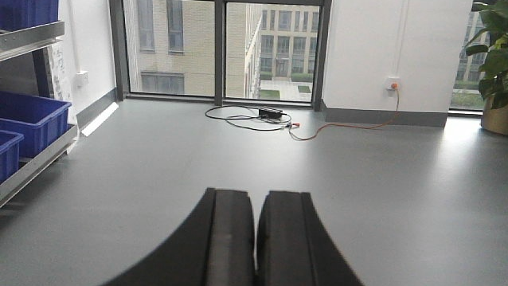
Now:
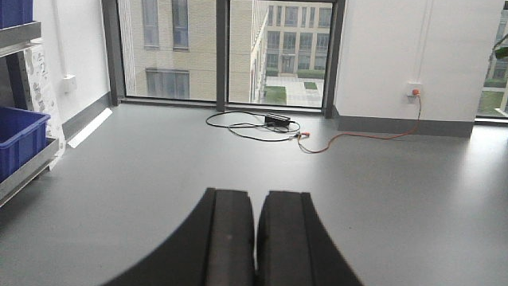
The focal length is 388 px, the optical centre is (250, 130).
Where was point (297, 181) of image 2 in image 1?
[288, 164]
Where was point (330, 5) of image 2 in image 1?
[317, 8]
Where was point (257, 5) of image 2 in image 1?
[251, 9]
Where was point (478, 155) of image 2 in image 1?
[452, 142]
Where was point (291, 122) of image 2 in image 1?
[282, 114]
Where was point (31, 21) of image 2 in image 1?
[56, 20]
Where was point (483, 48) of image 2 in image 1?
[455, 45]
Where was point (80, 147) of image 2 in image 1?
[91, 136]
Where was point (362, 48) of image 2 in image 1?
[346, 46]
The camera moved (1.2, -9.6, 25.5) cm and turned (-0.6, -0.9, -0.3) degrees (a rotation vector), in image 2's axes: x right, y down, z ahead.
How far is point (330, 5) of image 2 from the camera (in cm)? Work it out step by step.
In image 1: (317, 8)
Lens distortion: small
Without the rotation = (317, 8) rotated by (0.6, 0.9, 0.3) degrees = (324, 4)
Parallax in x = 324 − 330 = -6 px, too small to triangulate
Depth ≈ 268.5 cm
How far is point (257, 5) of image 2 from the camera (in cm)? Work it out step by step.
In image 1: (251, 9)
Lens distortion: small
Without the rotation = (251, 9) rotated by (0.6, 0.9, 0.3) degrees = (258, 5)
Parallax in x = 258 − 257 = 1 px, too small to triangulate
Depth ≈ 274.2 cm
